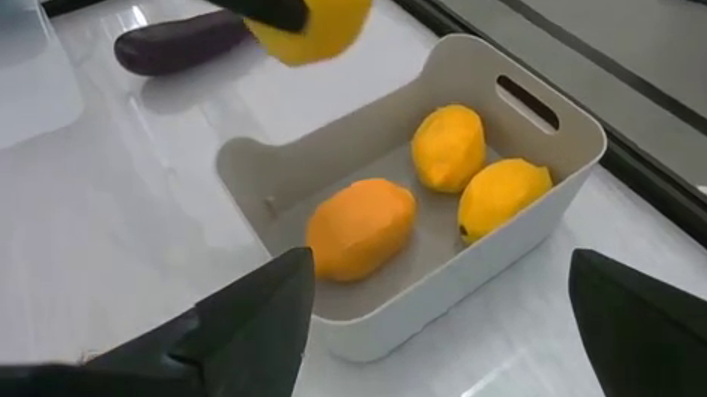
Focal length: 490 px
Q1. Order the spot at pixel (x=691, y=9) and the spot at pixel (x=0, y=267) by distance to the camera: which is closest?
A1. The spot at pixel (x=0, y=267)

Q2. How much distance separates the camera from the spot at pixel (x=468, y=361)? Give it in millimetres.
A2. 275 mm

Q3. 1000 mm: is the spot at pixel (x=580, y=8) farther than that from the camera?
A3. Yes

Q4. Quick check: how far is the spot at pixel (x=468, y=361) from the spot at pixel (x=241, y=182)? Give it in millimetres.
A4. 168 mm

